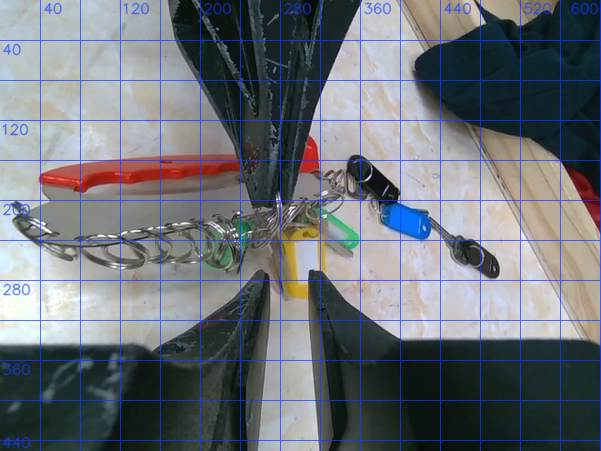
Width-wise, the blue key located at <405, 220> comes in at 0.023 m.
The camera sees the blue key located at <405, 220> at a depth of 0.284 m.
